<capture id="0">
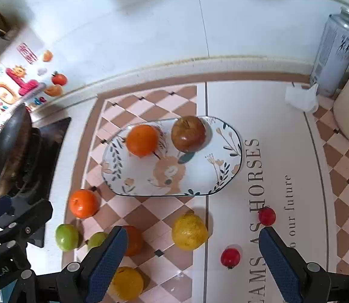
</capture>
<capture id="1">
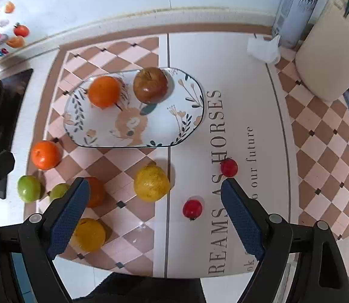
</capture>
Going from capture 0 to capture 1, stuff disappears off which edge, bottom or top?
Top.
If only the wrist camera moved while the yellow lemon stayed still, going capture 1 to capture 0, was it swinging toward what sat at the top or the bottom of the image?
The top.
